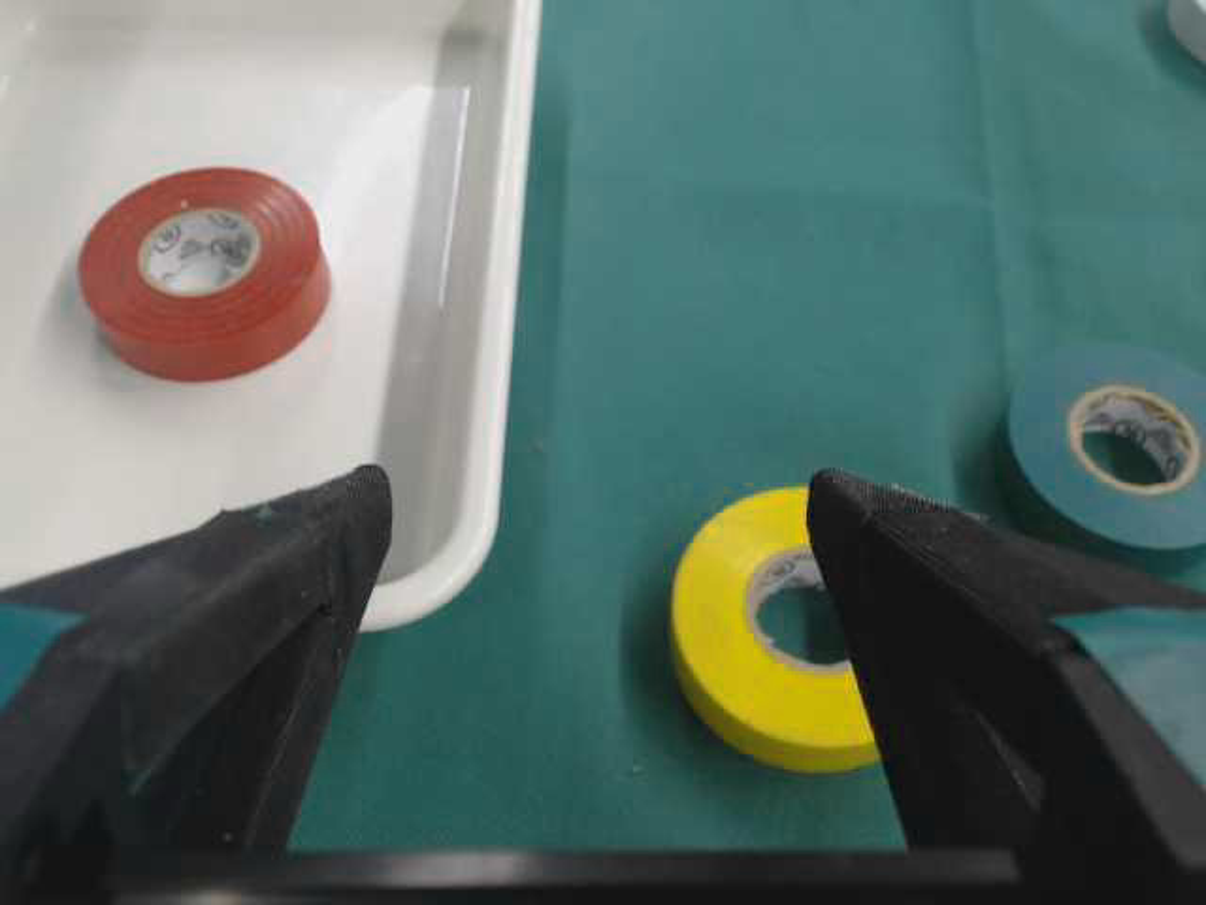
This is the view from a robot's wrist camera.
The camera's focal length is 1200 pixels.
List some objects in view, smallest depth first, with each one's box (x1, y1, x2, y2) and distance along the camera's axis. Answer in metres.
1. yellow tape roll: [671, 488, 878, 773], 0.294 m
2. blue tape roll: [1008, 345, 1206, 551], 0.351 m
3. red tape roll: [79, 168, 330, 381], 0.391 m
4. white plastic tray: [0, 0, 539, 630], 0.437 m

